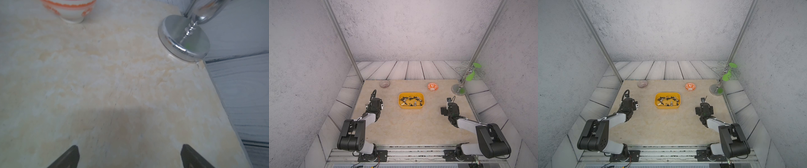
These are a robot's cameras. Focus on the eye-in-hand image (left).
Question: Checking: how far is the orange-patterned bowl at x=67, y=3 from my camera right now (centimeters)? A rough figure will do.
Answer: 16 cm.

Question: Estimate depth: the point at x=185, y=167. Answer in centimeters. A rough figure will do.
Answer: 9 cm.

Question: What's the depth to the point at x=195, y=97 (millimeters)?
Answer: 221 mm.

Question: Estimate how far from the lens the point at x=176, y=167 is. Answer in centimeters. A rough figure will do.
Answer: 15 cm.

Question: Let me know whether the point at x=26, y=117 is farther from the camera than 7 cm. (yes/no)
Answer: Yes.

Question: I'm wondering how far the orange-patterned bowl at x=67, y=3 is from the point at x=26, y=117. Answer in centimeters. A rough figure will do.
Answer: 16 cm.

